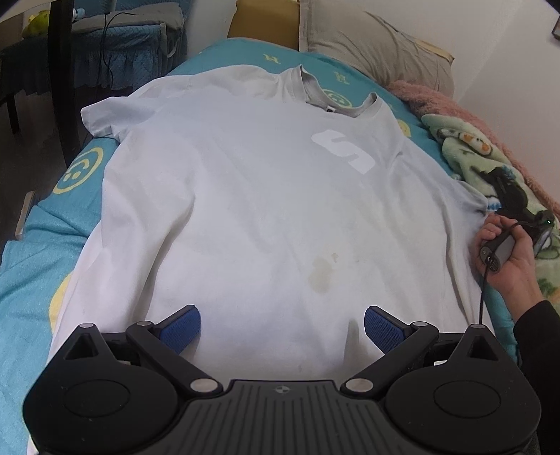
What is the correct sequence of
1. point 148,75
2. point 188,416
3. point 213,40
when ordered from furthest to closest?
1. point 213,40
2. point 148,75
3. point 188,416

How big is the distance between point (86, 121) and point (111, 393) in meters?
0.361

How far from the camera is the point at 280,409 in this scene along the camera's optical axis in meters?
0.049

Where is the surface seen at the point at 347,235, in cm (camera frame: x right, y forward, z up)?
(6.0, 23.3, -0.7)

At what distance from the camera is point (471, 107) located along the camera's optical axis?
0.942 metres

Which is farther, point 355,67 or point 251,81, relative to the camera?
point 355,67

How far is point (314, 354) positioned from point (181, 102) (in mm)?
319

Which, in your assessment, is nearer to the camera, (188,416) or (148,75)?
(188,416)

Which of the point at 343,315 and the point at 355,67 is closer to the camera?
the point at 343,315

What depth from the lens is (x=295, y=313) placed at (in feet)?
0.568

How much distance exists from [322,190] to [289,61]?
1.794 feet

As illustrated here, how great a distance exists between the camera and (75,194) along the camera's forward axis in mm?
195

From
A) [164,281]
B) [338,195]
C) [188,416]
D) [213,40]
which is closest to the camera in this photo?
[188,416]

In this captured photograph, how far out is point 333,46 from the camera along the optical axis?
27.85 inches

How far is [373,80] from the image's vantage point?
2.578ft

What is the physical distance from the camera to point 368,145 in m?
0.356

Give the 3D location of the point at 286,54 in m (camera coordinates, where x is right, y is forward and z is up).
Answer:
(0.019, 0.649, 0.499)

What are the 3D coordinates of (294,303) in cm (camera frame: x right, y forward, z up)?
(1.0, 17.7, -5.2)

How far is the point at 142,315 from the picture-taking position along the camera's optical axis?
137mm

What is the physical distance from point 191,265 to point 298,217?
0.101 meters

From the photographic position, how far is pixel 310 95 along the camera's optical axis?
434mm

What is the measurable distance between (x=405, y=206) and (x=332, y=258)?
0.149 meters
